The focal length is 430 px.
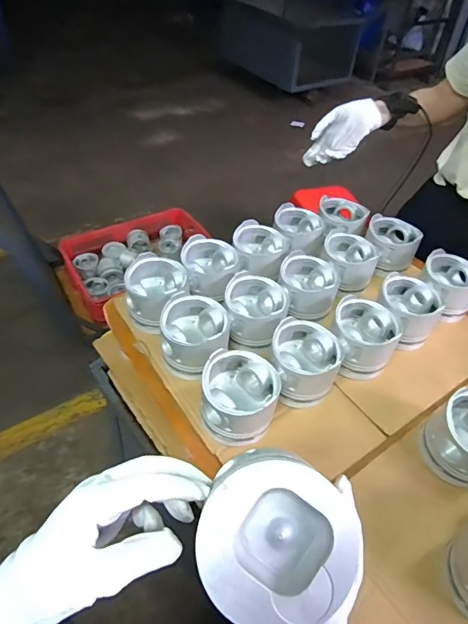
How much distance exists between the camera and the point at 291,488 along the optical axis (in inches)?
11.18

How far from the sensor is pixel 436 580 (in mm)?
494

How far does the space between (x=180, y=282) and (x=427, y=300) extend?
1.366 feet

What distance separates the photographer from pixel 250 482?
0.923 feet

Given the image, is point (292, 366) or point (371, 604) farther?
point (292, 366)

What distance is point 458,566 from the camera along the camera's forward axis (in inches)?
18.79

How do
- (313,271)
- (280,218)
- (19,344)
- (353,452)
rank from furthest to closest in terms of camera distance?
(19,344) → (280,218) → (313,271) → (353,452)

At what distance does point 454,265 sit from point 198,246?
474 millimetres

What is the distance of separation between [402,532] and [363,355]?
0.238 metres

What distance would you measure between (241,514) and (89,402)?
1462 millimetres

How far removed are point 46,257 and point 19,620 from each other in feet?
5.710

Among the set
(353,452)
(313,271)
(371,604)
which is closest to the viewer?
(371,604)

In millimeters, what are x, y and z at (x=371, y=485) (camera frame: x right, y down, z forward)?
(178, 224, 553)

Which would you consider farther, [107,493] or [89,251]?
[89,251]

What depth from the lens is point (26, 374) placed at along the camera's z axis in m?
1.804

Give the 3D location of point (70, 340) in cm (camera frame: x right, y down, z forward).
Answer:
(-70.2, 12.3, 183.5)

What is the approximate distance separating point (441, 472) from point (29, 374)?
1677mm

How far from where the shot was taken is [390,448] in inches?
23.47

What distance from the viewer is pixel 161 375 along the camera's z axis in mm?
654

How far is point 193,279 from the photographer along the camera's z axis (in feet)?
2.355

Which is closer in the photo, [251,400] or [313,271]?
[251,400]

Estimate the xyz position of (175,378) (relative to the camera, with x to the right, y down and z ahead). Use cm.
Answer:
(-8.9, 10.2, 65.4)

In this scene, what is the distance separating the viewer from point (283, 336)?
650mm
